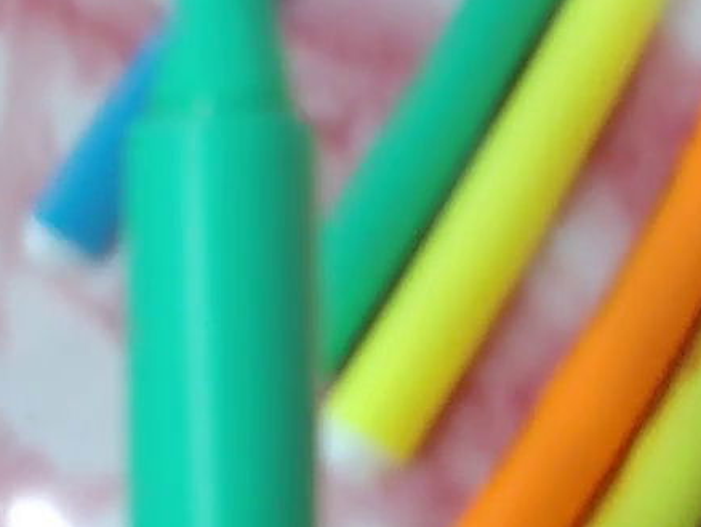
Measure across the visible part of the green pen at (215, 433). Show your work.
Real span ≈ 1.3 cm
Endpoints: (130, 433), (312, 433)
Apparent span = 312 - 130 = 182 px
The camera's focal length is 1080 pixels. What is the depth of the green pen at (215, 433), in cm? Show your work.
Depth = focal length · real span / apparent span = 1080 · 1.3 / 182 = 7.7 cm
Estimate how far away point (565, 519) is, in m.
0.14
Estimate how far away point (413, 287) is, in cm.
16.5
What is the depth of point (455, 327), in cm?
16.2
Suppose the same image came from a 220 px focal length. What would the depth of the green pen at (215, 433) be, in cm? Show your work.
Depth = focal length · real span / apparent span = 220 · 1.3 / 182 = 1.6 cm
